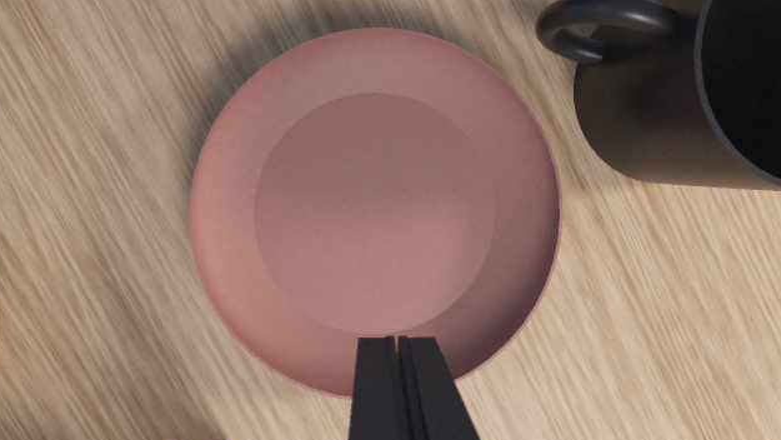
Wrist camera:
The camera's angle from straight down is 10°.
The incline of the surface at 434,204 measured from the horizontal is 0°.
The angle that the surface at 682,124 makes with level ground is 90°.
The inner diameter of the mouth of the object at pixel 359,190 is 147 mm.
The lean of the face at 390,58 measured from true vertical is 58°.
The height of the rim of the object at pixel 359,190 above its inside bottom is 17 mm.
